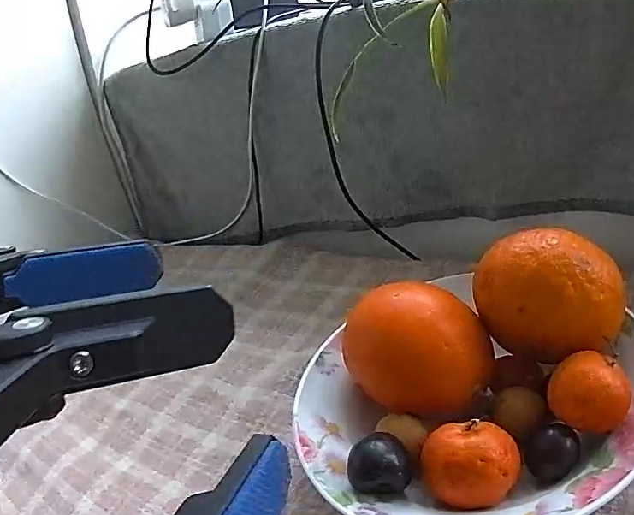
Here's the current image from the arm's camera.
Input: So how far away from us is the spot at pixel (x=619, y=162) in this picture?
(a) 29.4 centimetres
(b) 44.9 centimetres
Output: (a) 29.4 centimetres
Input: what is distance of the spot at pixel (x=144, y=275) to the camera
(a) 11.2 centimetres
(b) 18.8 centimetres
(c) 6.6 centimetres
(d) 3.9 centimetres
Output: (b) 18.8 centimetres
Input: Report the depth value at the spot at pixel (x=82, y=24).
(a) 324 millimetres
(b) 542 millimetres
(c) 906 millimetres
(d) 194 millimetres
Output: (b) 542 millimetres
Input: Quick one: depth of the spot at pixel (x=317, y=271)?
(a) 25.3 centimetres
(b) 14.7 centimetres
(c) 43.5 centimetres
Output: (c) 43.5 centimetres
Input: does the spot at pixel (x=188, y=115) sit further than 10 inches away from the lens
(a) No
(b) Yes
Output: (b) Yes
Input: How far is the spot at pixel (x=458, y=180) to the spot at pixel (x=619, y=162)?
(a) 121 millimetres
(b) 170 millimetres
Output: (a) 121 millimetres
